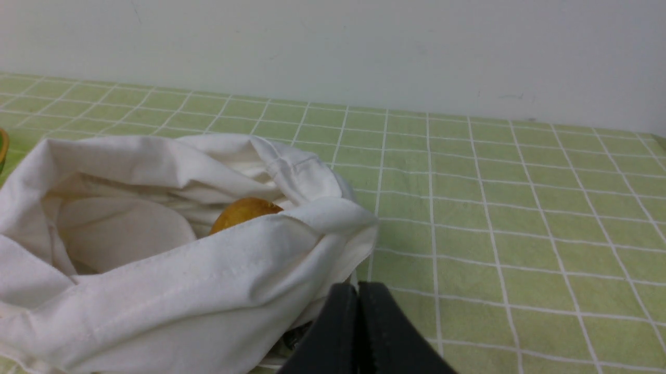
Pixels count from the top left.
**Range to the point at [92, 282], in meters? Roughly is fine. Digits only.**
0.24

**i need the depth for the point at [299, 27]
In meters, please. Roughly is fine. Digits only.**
0.57

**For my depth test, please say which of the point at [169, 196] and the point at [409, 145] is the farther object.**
point at [409, 145]

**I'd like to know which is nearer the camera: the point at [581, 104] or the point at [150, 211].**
point at [150, 211]

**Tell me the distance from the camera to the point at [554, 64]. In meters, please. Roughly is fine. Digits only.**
0.56

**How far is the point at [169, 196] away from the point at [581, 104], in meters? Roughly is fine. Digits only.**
0.50

